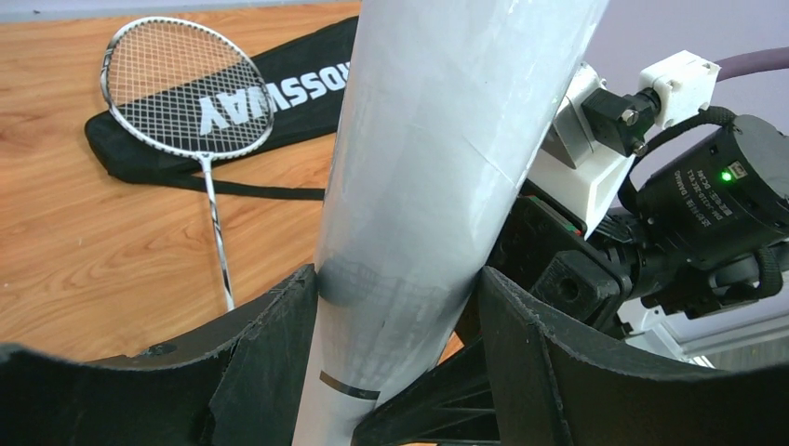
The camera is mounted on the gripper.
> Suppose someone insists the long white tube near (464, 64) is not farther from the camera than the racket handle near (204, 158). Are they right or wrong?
right
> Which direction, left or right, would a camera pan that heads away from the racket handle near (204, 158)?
right
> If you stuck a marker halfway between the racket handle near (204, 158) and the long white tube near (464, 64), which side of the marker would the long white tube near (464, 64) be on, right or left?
right
